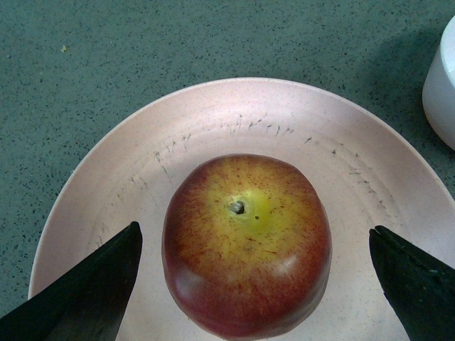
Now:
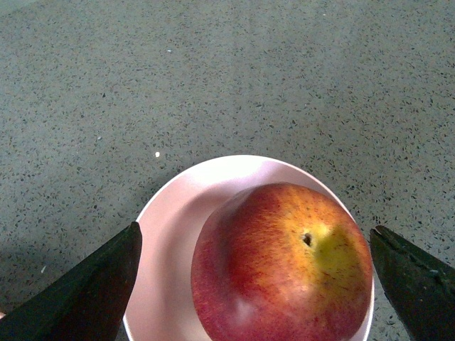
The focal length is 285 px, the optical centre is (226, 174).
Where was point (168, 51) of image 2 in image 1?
out of view
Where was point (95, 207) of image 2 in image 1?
[345, 53]
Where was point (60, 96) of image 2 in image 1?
out of view
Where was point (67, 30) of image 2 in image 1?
out of view
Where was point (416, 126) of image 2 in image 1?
out of view
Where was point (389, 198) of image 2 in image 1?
out of view
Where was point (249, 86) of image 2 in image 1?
out of view
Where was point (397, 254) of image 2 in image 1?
on the gripper
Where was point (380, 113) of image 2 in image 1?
out of view
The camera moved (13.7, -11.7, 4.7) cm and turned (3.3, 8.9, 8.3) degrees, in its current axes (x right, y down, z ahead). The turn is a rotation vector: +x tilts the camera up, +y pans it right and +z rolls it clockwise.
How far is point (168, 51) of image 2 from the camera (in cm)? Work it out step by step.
Match in image 1: out of view, so can't triangulate
Estimated depth ≈ 26.8 cm
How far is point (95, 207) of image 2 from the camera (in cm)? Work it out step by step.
Match in image 1: (345, 53)
Lens distortion: small
Without the rotation = (345, 53) rotated by (-3.3, -8.9, -8.3) degrees = (278, 65)
Parallax in x = 278 - 95 = 183 px
Pixels from centre = 278 - 226 = 52 px
Depth = (focal length * move right - pixels from centre * move ahead) / parallax = (285 * 13.7 - 52 * 4.7) / 183 = (3904.5 - 244.4) / 183 = 3660.1 / 183 = 20.0 cm
